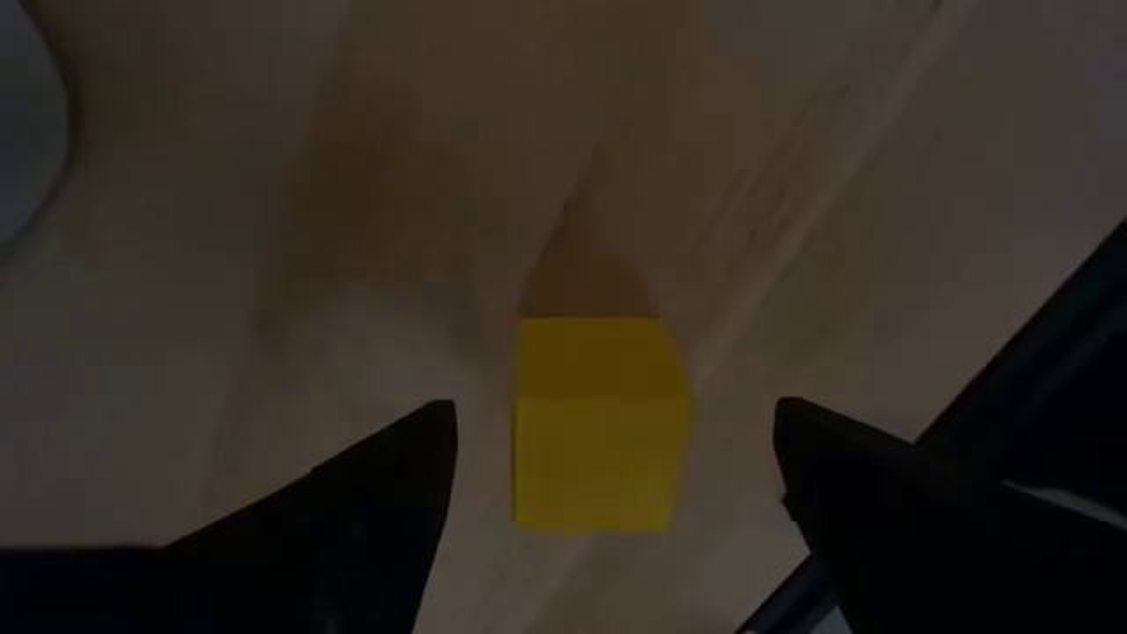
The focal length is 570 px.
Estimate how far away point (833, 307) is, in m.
0.120
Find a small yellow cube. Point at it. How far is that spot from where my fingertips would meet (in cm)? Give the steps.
Where the fingertips would meet: at (621, 422), depth ≈ 11.0 cm
Small yellow cube: at (597, 420), depth ≈ 9.3 cm
Forward = object depth - fingertip depth = 9.3 - 11.0 = -1.7 cm
Right of the fingertips ≈ -0.5 cm
Down from the fingertips ≈ -0.3 cm
Distance = √(forward² + right² + down²) = √((-1.7)² + (-0.5)² + (-0.3)²) = 1.8 cm
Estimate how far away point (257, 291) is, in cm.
11.2
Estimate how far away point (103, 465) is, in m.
0.130
